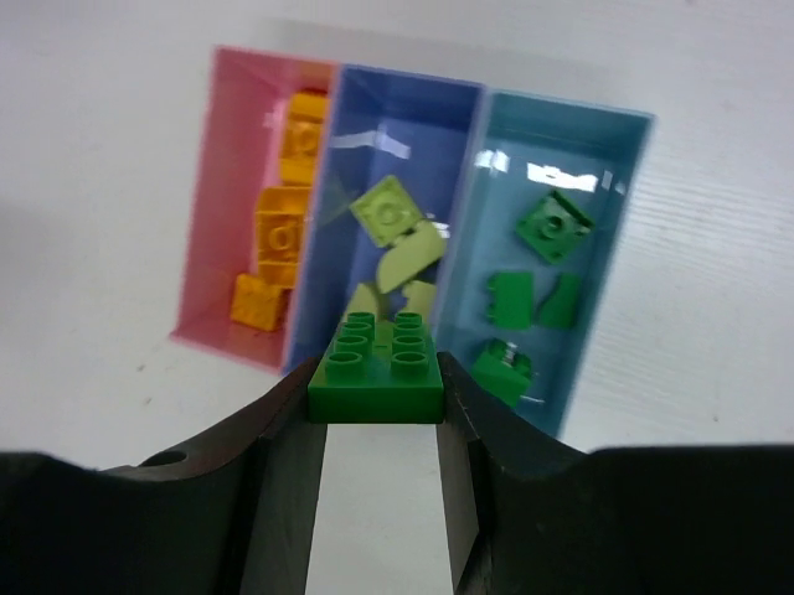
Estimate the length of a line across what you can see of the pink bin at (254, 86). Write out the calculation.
Actual size ≈ 16.5 cm
Edges: (222, 352), (277, 56)
Size in the image = √((277 − 222)² + (352 − 56)²) = 301 px
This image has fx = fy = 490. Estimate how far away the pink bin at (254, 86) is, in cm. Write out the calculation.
Depth = focal length × actual size / size in the image = 490 × 16.5 / 301 = 26.9 cm
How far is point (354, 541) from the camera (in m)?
0.351
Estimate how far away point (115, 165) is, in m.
0.369
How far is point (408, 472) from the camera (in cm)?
33.5
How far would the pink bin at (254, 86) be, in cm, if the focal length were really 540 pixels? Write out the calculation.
Depth = focal length × actual size / size in the image = 540 × 16.5 / 301 = 29.6 cm
